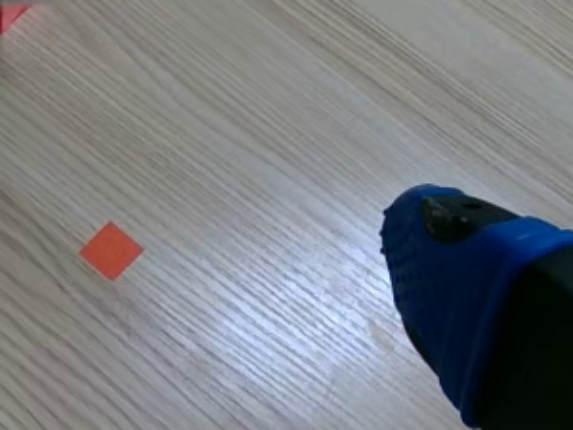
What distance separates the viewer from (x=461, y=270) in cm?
10.4

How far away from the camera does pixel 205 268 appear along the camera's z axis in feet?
1.04

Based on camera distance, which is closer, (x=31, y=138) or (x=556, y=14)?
(x=31, y=138)

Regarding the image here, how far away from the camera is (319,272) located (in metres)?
0.34

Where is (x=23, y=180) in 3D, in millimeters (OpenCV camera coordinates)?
(-111, -14, 304)

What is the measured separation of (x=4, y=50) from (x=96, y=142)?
0.06 metres

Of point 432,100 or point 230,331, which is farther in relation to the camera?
point 432,100

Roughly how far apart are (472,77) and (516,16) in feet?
0.19

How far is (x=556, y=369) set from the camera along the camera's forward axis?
9.0cm

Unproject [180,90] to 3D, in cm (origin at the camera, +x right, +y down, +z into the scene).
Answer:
(-5.0, -5.8, 34.7)

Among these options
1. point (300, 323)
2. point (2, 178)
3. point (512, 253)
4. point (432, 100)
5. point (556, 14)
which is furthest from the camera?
point (556, 14)

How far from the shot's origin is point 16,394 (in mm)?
272

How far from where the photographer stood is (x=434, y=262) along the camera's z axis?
0.11 m

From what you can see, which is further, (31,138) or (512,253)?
(31,138)

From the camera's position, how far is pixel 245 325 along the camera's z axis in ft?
1.03

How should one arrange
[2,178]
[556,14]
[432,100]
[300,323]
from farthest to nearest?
1. [556,14]
2. [432,100]
3. [300,323]
4. [2,178]

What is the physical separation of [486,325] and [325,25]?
31.2cm

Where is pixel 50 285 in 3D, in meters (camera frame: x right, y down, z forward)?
(-0.095, 0.028, 0.292)

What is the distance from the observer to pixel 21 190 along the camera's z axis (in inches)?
11.92

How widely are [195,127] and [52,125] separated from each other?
6.5 cm

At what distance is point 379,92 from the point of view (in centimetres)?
38.5

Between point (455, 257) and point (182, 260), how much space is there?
0.22 m

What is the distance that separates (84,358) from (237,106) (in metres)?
0.14
